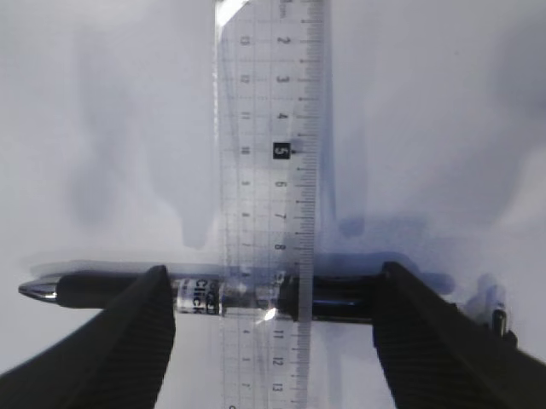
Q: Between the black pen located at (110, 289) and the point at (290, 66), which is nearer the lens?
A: point at (290, 66)
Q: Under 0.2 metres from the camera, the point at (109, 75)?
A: yes
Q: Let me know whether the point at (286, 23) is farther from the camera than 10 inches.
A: no
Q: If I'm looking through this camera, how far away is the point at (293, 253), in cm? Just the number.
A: 13.2
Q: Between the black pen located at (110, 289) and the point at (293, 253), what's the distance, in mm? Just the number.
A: 64
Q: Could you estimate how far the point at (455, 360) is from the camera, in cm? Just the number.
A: 7.3
